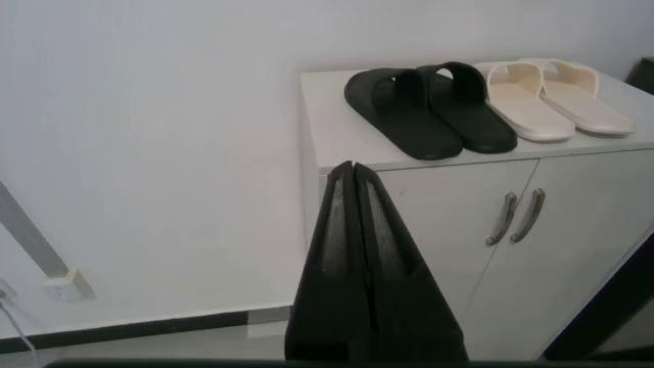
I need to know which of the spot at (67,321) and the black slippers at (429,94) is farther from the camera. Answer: spot at (67,321)
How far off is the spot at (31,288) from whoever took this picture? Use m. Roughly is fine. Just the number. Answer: 0.84
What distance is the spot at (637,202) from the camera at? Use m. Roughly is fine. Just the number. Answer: 0.50
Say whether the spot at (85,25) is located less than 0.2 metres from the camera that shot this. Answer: Nope
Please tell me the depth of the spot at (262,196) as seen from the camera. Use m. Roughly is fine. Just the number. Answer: 0.77
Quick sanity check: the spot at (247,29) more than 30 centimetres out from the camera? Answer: Yep
